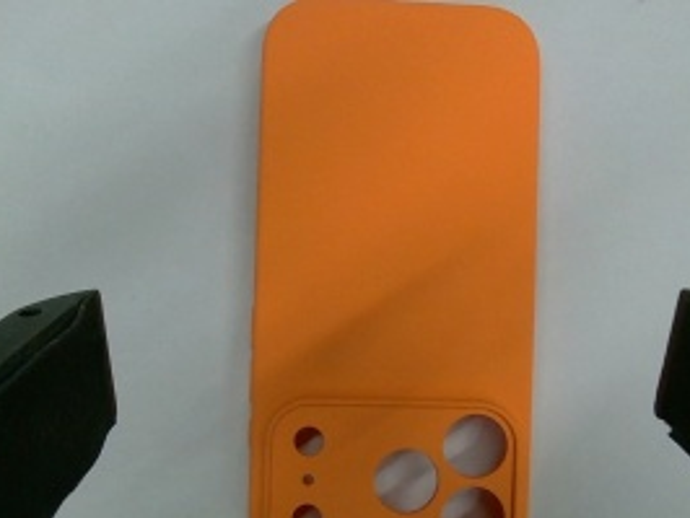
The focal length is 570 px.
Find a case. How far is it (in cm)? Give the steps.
Position in the image: (390, 234)
Edge pixels: (256, 283), (533, 290)
Size in the image = sqrt((533 - 256)^2 + (290 - 283)^2) = 277 px
Real size: about 7.5 cm
Depth = focal length * real size / size in the image = 570 * 7.5 / 277 = 15.4 cm
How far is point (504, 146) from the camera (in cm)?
15.1
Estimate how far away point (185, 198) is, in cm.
15.9
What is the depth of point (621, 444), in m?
0.165
